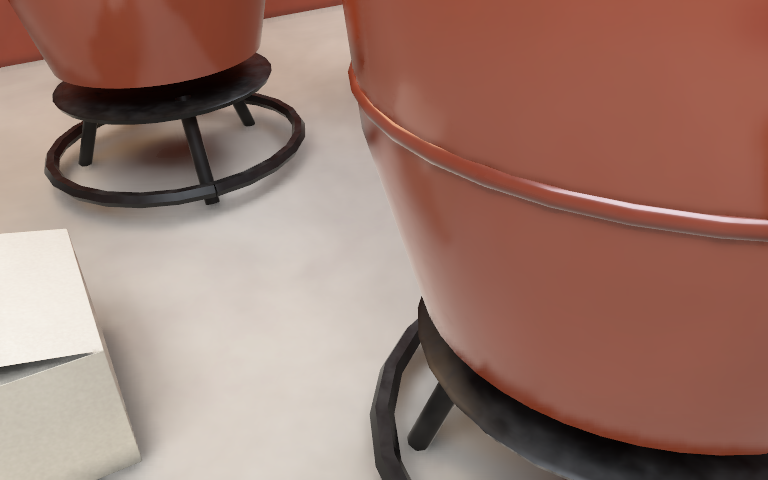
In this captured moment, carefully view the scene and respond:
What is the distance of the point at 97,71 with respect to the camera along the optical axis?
1499 millimetres

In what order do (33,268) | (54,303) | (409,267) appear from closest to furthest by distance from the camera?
1. (54,303)
2. (33,268)
3. (409,267)

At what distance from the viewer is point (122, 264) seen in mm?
1487

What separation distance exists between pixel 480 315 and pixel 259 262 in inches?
35.25

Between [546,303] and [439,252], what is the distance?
11.5cm

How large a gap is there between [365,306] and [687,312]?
2.849ft

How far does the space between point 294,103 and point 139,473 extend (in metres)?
1.416

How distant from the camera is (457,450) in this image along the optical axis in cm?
103.1

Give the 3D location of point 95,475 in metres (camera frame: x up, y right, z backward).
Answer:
(-0.340, -0.416, -1.011)

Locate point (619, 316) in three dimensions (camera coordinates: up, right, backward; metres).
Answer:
(-0.058, 0.177, -0.528)

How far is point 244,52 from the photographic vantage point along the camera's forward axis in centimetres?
163.0

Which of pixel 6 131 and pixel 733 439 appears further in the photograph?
pixel 6 131

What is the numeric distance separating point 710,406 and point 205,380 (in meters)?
0.834

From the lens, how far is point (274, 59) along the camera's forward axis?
101.65 inches

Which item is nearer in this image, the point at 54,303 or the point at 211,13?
the point at 54,303

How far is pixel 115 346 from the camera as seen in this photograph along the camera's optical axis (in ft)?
4.147

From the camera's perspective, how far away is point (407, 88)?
0.544 metres

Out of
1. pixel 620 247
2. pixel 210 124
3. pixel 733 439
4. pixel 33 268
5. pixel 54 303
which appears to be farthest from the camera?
pixel 210 124

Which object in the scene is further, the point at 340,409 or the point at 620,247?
the point at 340,409

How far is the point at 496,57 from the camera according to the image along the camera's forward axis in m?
0.456

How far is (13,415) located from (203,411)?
0.292 meters

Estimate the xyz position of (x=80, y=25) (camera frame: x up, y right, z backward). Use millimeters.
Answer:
(434, -614, -1419)

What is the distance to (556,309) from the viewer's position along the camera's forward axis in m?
0.559
